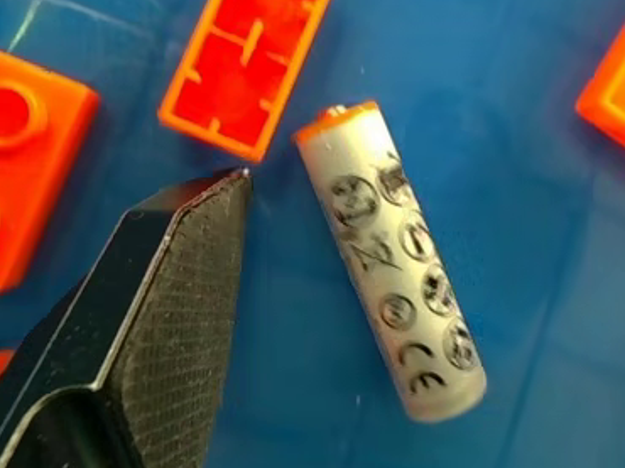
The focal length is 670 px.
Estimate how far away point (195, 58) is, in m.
0.099
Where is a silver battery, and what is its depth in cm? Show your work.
Position in the image: (392, 261)
Edges: (330, 107), (455, 417)
Size in pixels = √((455 − 330)² + (417 − 107)²) = 334 px
True size ≈ 5.2 cm
Depth = focal length × true size ÷ size in pixels = 670 × 5.2 ÷ 334 = 10.4 cm
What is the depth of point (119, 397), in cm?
5.9
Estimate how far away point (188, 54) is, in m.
0.099
